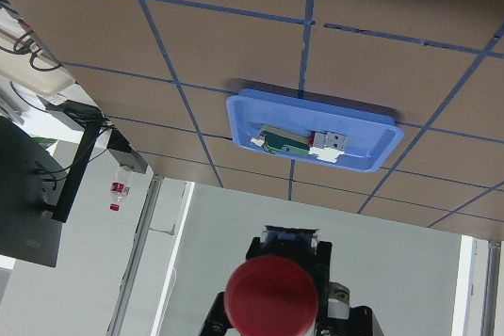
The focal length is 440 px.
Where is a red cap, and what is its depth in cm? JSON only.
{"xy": [271, 301], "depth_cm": 18.9}
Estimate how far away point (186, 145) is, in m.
1.17
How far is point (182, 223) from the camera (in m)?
2.69
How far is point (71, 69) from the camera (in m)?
0.87
